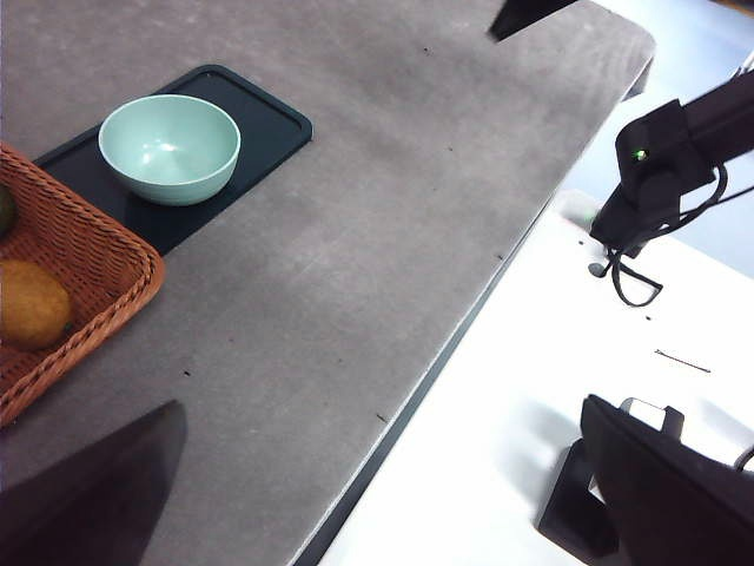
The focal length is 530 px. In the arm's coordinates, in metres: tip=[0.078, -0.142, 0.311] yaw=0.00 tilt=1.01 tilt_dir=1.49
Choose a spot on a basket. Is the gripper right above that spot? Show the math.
Basket: at (94, 255)
Spot straight below the gripper: below the picture
Error right in the picture ≈ -0.206 m
Error up in the picture ≈ 0.229 m
Picture right, in the arm's axes = (cos(yaw), sin(yaw)) = (cos(0.00), sin(0.00)) = (1.000, 0.000)
Picture up, in the arm's axes = (-sin(yaw), cos(yaw)) = (0.000, 1.000)
Move = error right × picture right + error up × picture up = -0.206 × (1.000, 0.000) + 0.229 × (0.000, 1.000) = (-0.206, 0.229) m
Goal = tip + move = (0.078, -0.142) + (-0.206, 0.229) = (-0.128, 0.087) m
Length of the move = √((-0.206)² + 0.229²) = 0.308 m
Lined up (within 0.02 m)? 0.308 ≥ 0.02, so no
